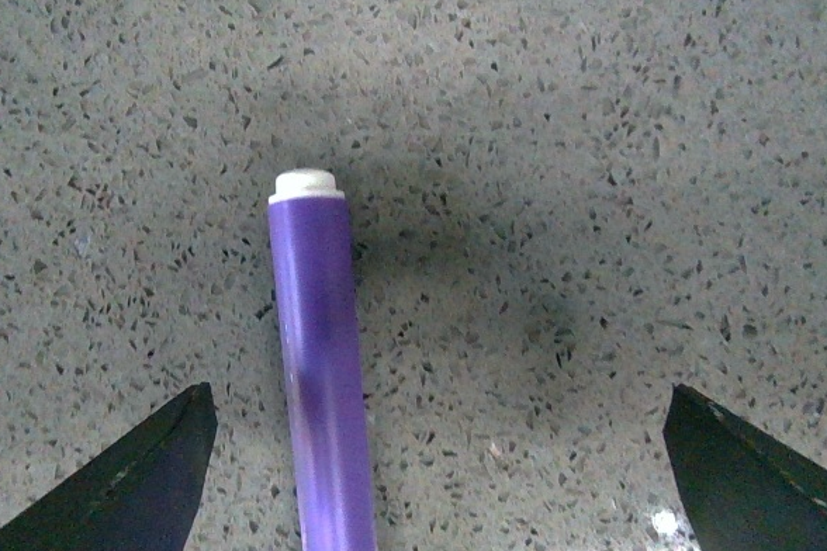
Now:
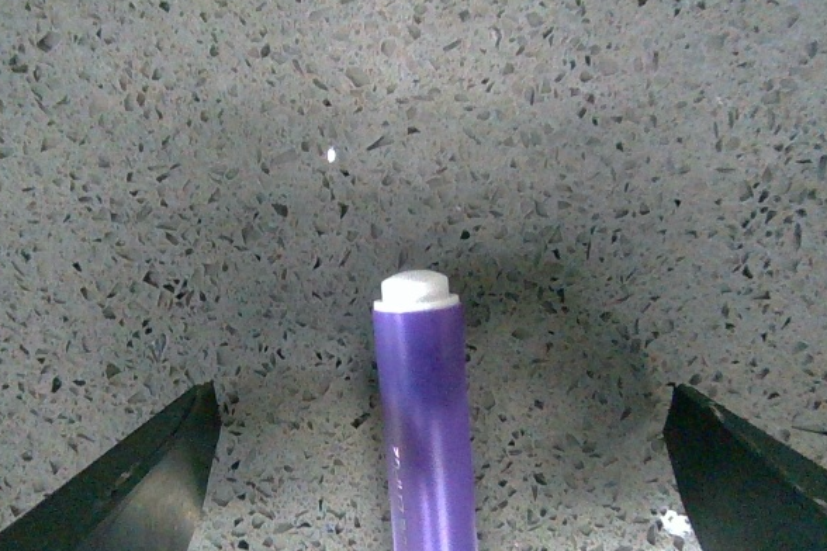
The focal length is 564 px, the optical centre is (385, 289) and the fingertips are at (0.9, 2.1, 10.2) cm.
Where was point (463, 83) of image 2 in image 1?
[353, 9]
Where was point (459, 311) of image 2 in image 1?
[344, 202]
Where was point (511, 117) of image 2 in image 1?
[396, 39]
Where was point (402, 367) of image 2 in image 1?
[289, 251]
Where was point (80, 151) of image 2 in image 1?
[11, 68]
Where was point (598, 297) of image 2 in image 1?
[477, 201]
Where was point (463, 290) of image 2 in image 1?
[354, 194]
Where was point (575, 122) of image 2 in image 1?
[454, 45]
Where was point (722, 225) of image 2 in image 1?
[587, 137]
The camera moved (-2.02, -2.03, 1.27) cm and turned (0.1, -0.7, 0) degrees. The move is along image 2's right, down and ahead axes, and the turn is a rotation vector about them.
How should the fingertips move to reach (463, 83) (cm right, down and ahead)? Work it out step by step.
Same point in image 1: (353, 9)
Lens distortion: small
Corrected for the turn = (353, 9) rotated by (-0.1, 0.7, 0) degrees = (360, 10)
Parallax in x = 360 - 463 = -103 px
Pixels from centre = 360 - 385 = -25 px
Depth = (focal length × move right - pixels from centre × move ahead) / parallax = (564 × (-2.02) - (-25) × 1.27) / (-103) = (-1139.28 - (-31.75)) / (-103) = -1107.53 / (-103) = 10.8 cm
Right of the camera = (x - centre x) × depth / focal length = (463 - 385) × 10.8 / 564 = 1.5 cm
Down from the camera = (y - centre y) × depth / focal length = (83 - 289) × 10.8 / 564 = -3.9 cm
Offset = (right, down, depth) - fingertips = (1.5, -3.9, 10.8) - (0.9, 2.1, 10.2) = (0.6, -6.0, 0.6) cm
Is that point where the fingertips would close? no
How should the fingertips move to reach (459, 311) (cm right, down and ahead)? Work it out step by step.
Same point in image 1: (344, 202)
Lens distortion: small
Corrected for the turn = (344, 202) rotated by (-0.1, 0.7, 0) degrees = (351, 203)
Parallax in x = 351 - 459 = -108 px
Pixels from centre = 351 - 385 = -34 px
Depth = (focal length × move right - pixels from centre × move ahead) / parallax = (564 × (-2.02) - (-34) × 1.27) / (-108) = (-1139.28 - (-43.18)) / (-108) = -1096.1 / (-108) = 10.1 cm
Right of the camera = (x - centre x) × depth / focal length = (459 - 385) × 10.1 / 564 = 1.3 cm
Down from the camera = (y - centre y) × depth / focal length = (311 - 289) × 10.1 / 564 = 0.4 cm
Offset = (right, down, depth) - fingertips = (1.3, 0.4, 10.1) - (0.9, 2.1, 10.2) = (0.4, -1.7, -0.1) cm
Is that point where the fingertips would close? maybe
